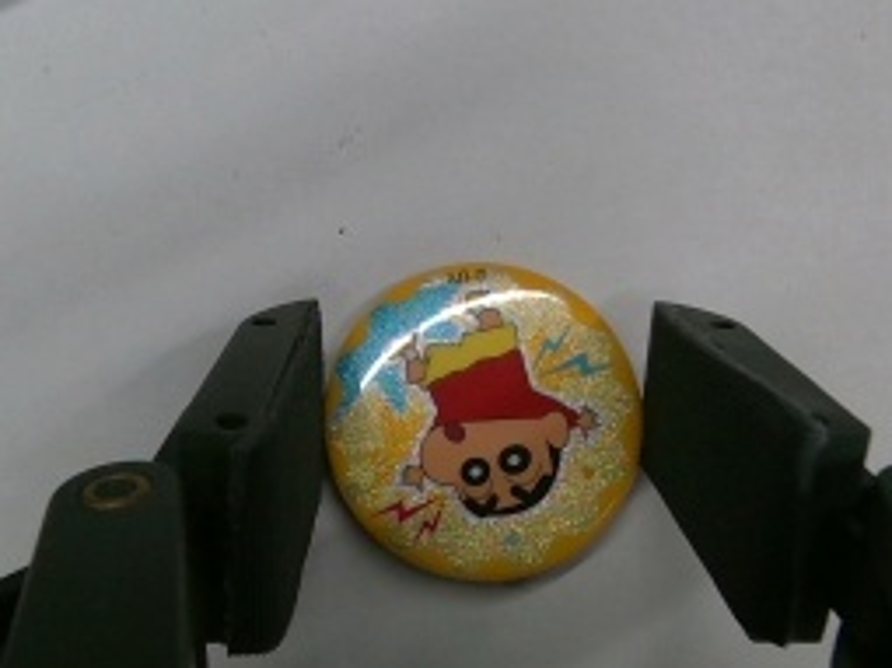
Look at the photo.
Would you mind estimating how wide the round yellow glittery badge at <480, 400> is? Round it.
Roughly 4 centimeters
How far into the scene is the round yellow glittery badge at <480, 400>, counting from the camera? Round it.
Roughly 10 centimeters
